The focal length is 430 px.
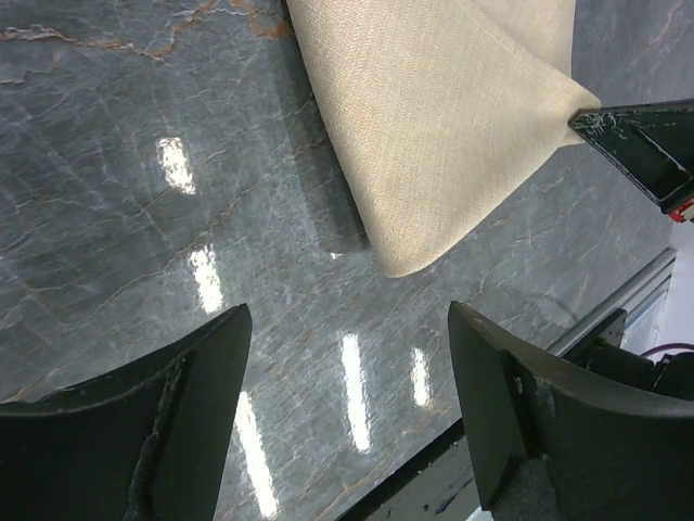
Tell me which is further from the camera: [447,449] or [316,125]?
[447,449]

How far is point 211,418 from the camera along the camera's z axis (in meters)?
0.109

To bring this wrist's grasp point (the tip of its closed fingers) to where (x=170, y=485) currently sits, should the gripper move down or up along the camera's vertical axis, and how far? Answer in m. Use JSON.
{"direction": "down", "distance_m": 0.027}

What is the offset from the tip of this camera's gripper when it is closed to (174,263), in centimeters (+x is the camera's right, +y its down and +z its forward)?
(-7.1, -1.8, 2.3)

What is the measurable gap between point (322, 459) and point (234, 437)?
0.234 ft

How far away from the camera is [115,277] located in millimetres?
159

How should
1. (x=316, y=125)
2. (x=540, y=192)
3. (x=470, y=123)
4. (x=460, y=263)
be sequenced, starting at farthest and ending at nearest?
1. (x=540, y=192)
2. (x=460, y=263)
3. (x=470, y=123)
4. (x=316, y=125)

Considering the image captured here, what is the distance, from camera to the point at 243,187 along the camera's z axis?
0.182m

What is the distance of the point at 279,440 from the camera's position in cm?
23.6

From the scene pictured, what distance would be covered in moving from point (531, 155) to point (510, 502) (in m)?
0.229

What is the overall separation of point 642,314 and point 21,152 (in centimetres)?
74.1

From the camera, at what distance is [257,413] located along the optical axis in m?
0.221

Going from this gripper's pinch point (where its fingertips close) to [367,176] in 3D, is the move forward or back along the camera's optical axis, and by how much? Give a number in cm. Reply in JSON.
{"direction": "forward", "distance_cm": 4.9}

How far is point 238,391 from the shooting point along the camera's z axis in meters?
0.135

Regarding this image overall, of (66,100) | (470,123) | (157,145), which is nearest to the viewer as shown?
(66,100)

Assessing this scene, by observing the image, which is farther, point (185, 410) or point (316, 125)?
point (316, 125)

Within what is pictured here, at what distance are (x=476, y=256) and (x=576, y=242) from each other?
0.555 feet

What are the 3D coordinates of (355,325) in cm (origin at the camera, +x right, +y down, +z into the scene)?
(0.1, 3.7, 24.9)

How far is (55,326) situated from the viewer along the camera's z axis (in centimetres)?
15.1

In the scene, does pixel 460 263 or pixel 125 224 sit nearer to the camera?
pixel 125 224

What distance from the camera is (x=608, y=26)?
13.48 inches

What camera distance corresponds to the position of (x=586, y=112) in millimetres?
286

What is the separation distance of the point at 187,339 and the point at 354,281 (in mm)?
136

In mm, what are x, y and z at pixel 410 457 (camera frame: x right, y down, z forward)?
(44, 152, 329)

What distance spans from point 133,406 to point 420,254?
0.162 meters

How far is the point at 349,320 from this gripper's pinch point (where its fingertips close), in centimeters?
9.7

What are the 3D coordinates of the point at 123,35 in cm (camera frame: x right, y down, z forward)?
(-7.7, -7.6, 14.0)
